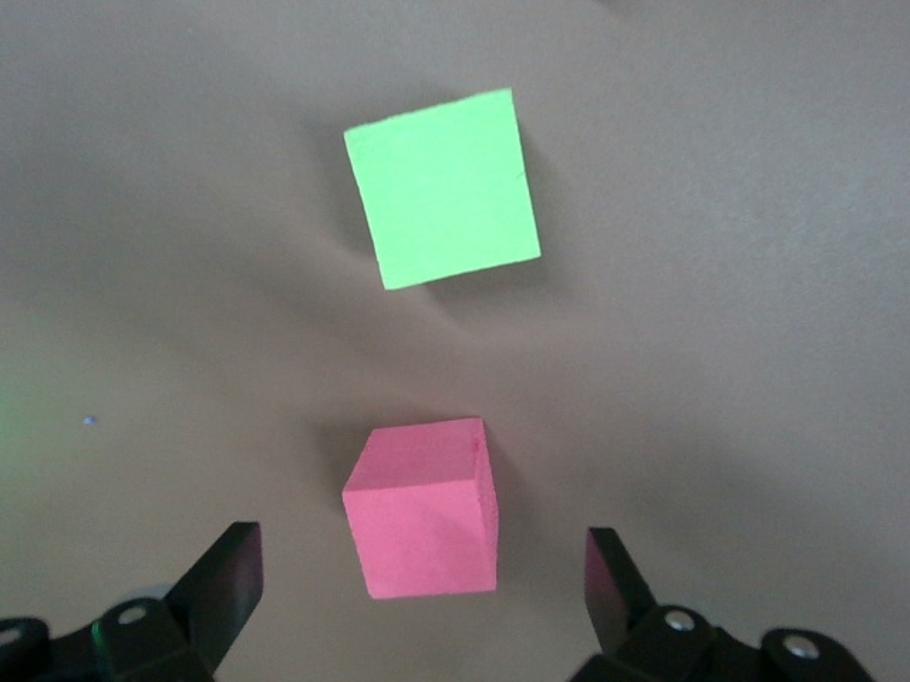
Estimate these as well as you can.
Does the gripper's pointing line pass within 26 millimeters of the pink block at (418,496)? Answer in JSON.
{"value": true}
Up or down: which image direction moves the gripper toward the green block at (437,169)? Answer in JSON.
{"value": "up"}
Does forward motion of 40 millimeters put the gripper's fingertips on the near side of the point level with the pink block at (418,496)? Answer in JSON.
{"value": true}
